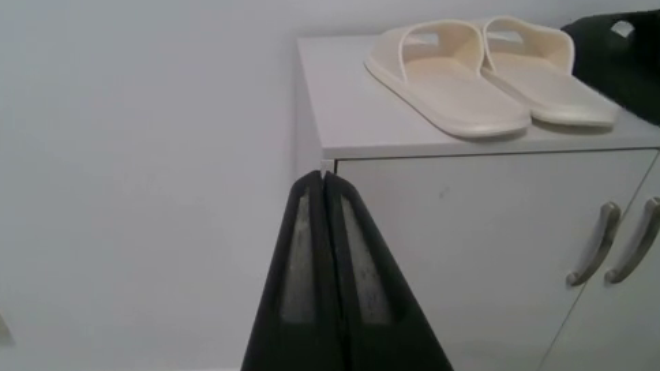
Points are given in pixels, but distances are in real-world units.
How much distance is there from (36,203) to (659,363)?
0.678 meters

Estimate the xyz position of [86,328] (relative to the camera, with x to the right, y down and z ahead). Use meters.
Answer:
(-0.358, 0.209, 0.608)

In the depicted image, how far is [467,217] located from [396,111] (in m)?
0.083

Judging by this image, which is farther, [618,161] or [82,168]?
[82,168]

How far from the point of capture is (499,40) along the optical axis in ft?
1.145

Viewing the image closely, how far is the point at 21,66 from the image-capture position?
0.416m

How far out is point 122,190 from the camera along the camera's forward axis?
502 mm

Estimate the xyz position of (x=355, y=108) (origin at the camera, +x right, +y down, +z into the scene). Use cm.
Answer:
(1.5, -5.0, 29.5)

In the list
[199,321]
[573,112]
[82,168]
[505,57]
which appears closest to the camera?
[573,112]

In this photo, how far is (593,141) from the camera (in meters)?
0.285

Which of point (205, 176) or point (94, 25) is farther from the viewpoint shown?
point (205, 176)

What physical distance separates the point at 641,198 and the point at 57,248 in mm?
598

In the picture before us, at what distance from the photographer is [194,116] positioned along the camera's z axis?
472mm

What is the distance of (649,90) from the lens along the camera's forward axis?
31.3 centimetres

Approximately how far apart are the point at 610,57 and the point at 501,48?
3.00 inches

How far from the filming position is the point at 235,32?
438 millimetres

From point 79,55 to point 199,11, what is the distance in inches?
5.03

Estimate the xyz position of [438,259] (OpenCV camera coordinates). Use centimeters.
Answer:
(7.4, 5.2, 31.6)

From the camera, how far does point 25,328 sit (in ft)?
1.938

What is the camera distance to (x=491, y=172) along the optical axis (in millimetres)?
283

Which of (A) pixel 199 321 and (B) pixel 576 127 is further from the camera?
(A) pixel 199 321

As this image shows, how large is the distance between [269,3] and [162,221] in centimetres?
28.4

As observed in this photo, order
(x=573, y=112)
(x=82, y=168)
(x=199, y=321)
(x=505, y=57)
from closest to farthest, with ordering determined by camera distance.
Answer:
1. (x=573, y=112)
2. (x=505, y=57)
3. (x=82, y=168)
4. (x=199, y=321)
